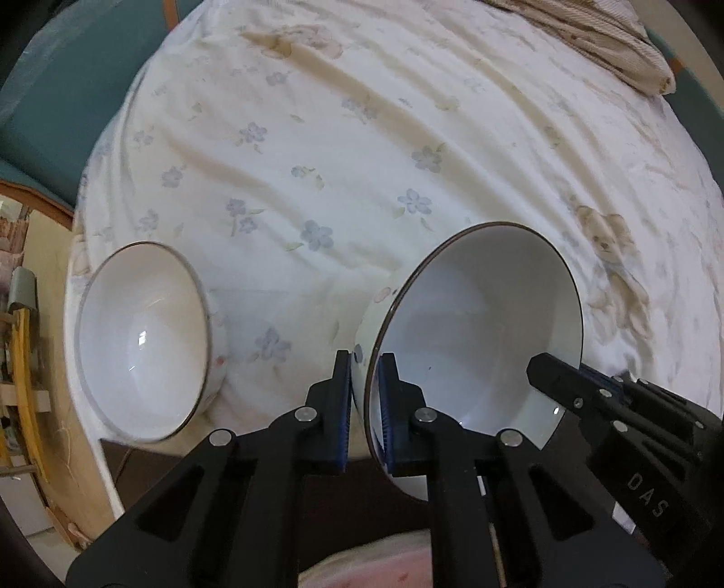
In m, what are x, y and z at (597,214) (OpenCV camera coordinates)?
(0.217, -0.071, 0.184)

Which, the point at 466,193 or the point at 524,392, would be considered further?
the point at 466,193

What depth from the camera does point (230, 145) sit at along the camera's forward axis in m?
0.185

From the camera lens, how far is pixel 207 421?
0.149m

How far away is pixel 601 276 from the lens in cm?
18.1

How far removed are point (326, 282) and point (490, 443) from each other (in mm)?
133

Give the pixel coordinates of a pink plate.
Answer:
(362, 561)

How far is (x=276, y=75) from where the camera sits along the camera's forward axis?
20.0 cm

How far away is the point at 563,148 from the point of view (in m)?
0.195

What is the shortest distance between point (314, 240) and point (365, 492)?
16.9cm

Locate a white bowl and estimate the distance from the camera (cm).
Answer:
(479,334), 14.5 cm

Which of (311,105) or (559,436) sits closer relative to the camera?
(559,436)

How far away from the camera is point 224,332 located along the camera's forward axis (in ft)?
0.507

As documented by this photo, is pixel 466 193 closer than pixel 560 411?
No

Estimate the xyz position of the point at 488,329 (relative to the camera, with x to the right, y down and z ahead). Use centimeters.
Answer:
(7.0, 2.2, 14.6)

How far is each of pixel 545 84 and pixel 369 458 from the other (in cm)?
41.7

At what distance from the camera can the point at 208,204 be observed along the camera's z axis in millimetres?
179

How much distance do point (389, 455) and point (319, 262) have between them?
132 mm

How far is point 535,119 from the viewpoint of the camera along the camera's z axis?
201mm
